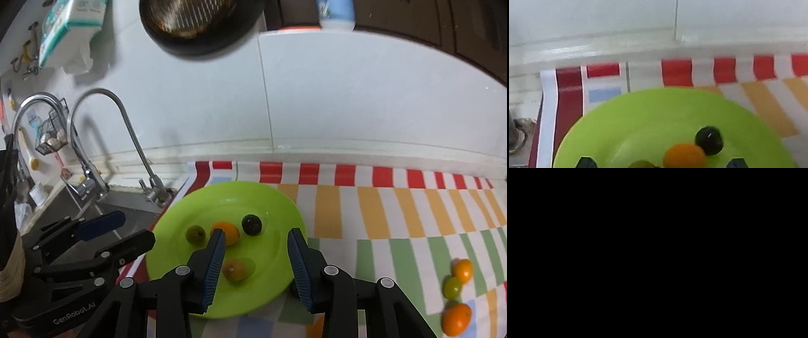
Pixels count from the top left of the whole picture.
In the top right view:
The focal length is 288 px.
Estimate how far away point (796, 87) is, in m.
0.379
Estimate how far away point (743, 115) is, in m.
0.302
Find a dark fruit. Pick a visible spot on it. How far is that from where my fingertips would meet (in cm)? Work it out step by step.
Where the fingertips would meet: pixel (660, 165), depth ≈ 13.1 cm
Dark fruit: pixel (708, 140), depth ≈ 26.3 cm
Forward = object depth - fingertip depth = 26.3 - 13.1 = 13.2 cm
Right of the fingertips ≈ 4.4 cm
Down from the fingertips ≈ 1.2 cm
Distance = sqrt(forward^2 + right^2 + down^2) = sqrt(13.2^2 + 4.4^2 + 1.2^2) = 14.0 cm
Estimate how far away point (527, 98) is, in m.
0.339
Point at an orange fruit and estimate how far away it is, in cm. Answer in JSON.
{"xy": [685, 160], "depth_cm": 23.9}
